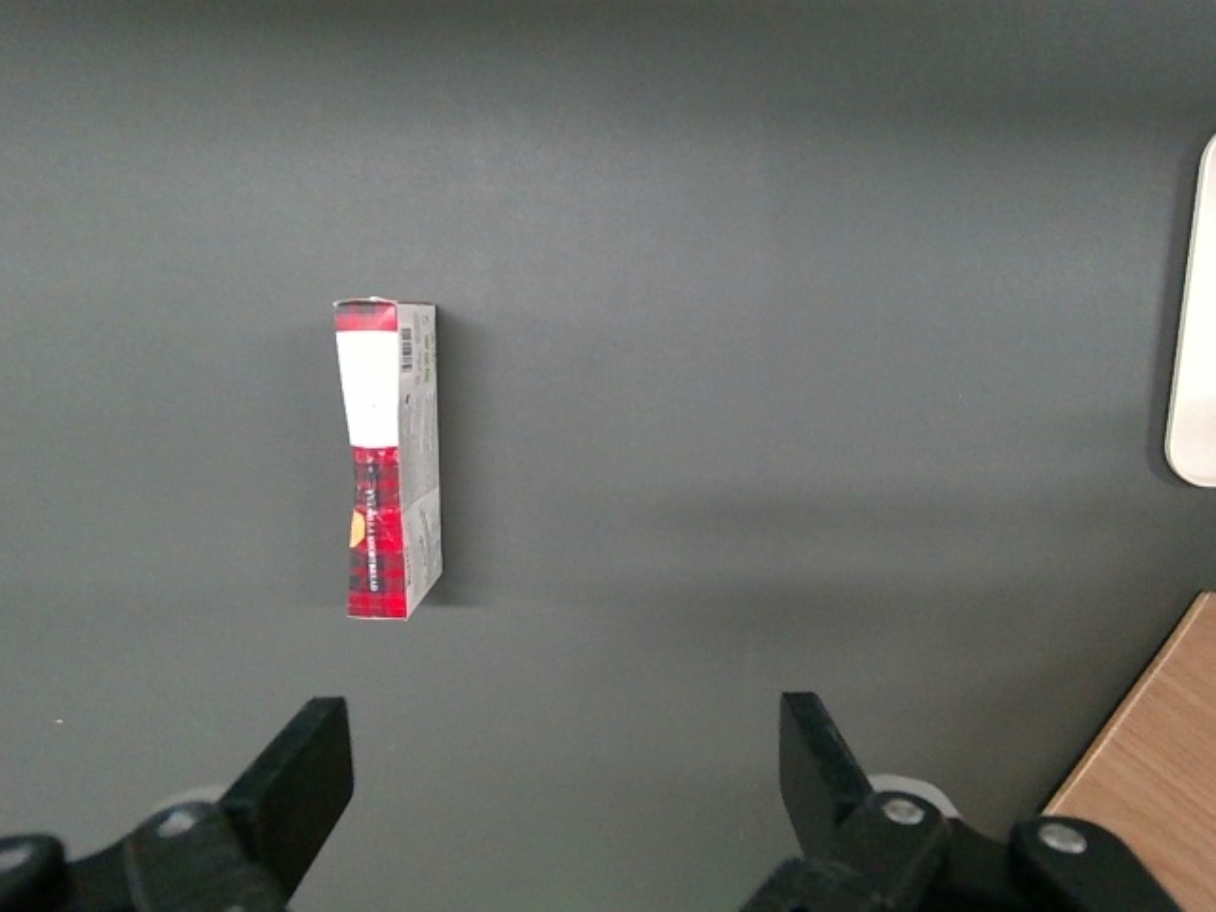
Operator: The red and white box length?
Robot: 20.3 cm
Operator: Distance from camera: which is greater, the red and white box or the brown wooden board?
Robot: the brown wooden board
